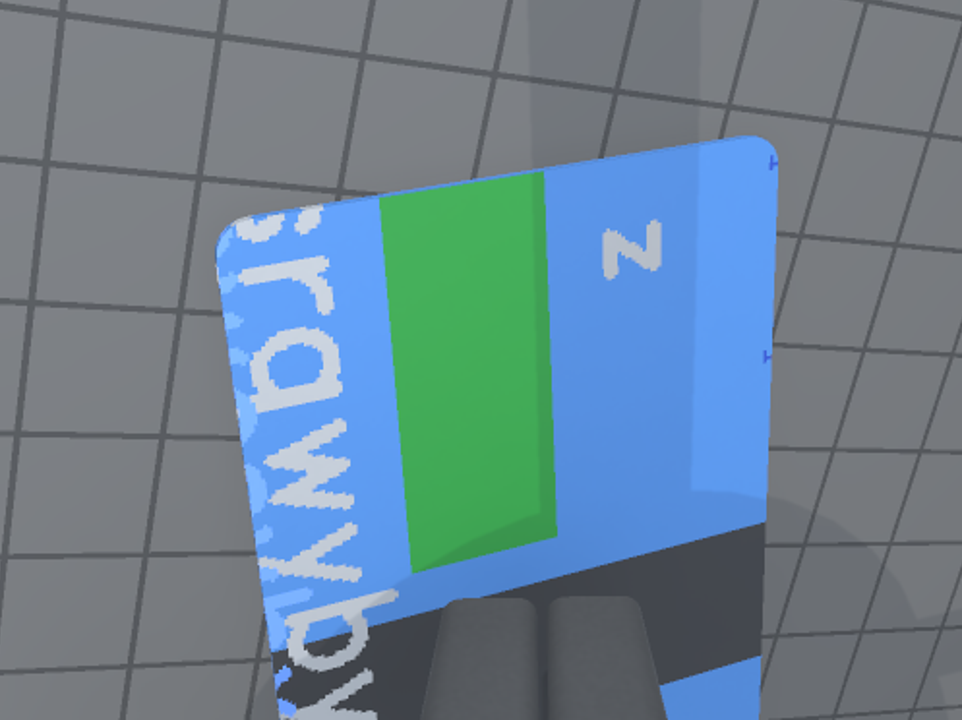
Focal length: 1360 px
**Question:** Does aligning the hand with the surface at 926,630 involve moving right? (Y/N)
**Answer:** Y

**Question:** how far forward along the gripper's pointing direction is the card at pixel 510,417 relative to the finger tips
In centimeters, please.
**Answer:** Estimated 1.1 centimeters.

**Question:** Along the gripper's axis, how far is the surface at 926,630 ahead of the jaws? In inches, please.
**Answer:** 1.1 inches in the pointing direction.

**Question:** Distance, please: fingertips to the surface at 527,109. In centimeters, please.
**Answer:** Close to 5.6 centimeters.

